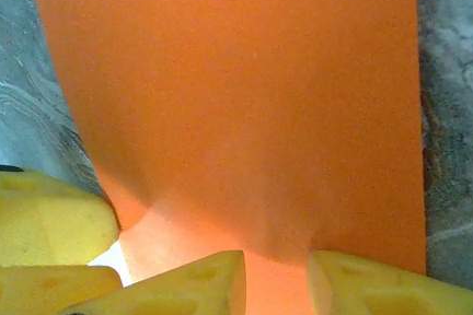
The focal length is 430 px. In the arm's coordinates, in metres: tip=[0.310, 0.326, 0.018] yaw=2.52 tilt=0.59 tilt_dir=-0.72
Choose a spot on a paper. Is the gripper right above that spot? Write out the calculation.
Paper: at (223, 41)
Where the gripper would land: (290, 261)
Gap right in the image ≈ -0.014 m
Gap up in the image ≈ 0.049 m
Image right, in the arm's axes = (cos(yaw), sin(yaw)) = (cos(2.52), sin(2.52)) = (-0.813, 0.582)
Image up, in the arm's axes = (-sin(yaw), cos(yaw)) = (-0.582, -0.813)
Move = gap right × image right + gap up × image up = -0.014 × (-0.813, 0.582) + 0.049 × (-0.582, -0.813) = (-0.017, -0.048) m
Target = tip + move = (0.310, 0.326) + (-0.017, -0.048) = (0.293, 0.278) m
Length of the move = √((-0.017)² + (-0.048)²) = 0.051 m
Lined up (within 0.02 m)? 0.051 ≥ 0.02, so no
